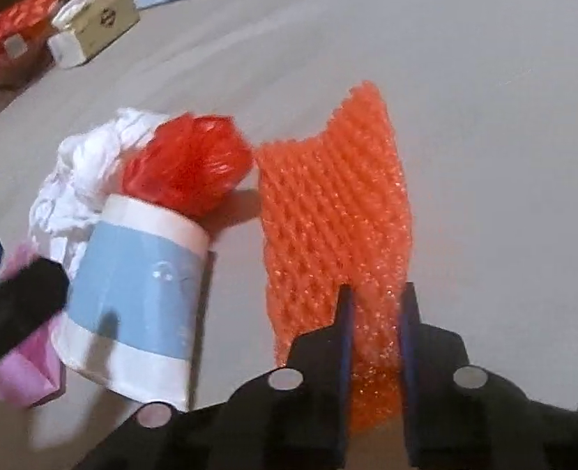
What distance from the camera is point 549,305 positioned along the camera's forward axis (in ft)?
0.42

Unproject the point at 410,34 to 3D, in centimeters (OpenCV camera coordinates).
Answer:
(8.4, -14.4, 27.5)

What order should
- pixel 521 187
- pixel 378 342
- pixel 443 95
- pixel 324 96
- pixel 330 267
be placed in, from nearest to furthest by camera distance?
pixel 378 342 → pixel 330 267 → pixel 521 187 → pixel 443 95 → pixel 324 96

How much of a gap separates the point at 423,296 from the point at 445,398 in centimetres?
7.8

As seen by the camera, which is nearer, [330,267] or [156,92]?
[330,267]

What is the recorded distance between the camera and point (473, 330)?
13.5 centimetres

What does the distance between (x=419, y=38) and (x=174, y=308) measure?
0.780ft

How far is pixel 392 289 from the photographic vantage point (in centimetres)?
12.1

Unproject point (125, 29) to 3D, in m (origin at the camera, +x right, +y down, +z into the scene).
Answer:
(-0.249, -0.282, 0.537)

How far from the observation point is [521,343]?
0.12m

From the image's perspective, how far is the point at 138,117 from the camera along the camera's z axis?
0.747ft

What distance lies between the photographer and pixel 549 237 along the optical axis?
0.475 ft

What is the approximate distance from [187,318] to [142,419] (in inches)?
3.48

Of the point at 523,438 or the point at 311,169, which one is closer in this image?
the point at 523,438

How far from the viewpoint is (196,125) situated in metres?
0.16

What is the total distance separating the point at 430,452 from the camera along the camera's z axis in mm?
66

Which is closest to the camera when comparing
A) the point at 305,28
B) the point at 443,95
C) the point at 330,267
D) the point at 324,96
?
the point at 330,267

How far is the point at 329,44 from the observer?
298 mm

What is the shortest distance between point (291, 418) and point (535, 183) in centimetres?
14.7

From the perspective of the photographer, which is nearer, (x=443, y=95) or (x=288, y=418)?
(x=288, y=418)

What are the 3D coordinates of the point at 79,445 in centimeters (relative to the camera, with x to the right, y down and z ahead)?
(-9.6, 9.3, 15.7)

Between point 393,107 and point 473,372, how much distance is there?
0.585 ft
